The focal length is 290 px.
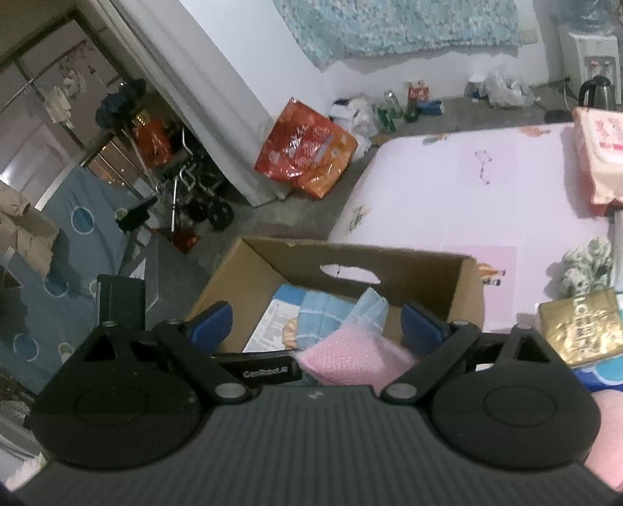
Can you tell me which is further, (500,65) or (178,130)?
(178,130)

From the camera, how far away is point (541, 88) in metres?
1.01

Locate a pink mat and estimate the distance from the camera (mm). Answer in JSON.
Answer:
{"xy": [467, 187], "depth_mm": 379}

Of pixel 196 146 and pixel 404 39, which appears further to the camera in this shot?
pixel 196 146

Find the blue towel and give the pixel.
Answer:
(331, 311)

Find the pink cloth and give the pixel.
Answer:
(351, 356)

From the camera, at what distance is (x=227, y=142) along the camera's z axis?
4.488 feet

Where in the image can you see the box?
(428, 269)

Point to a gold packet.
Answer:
(580, 327)

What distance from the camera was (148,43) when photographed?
3.256 feet

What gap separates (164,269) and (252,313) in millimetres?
910

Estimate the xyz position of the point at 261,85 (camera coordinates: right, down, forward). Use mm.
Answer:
(-282, -721, 1252)

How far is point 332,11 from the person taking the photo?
1190 millimetres

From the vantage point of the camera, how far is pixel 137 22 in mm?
897

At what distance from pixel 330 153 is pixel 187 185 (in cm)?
86.1

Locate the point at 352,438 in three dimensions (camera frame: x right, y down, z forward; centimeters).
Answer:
(0.6, 3.7, 4.3)

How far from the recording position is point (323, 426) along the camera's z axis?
0.152 feet

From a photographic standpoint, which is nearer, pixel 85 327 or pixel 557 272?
pixel 557 272

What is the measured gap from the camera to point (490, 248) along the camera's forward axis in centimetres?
30.2

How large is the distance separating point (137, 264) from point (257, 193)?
0.76m

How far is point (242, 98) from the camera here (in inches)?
48.53

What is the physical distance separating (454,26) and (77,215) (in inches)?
110.19
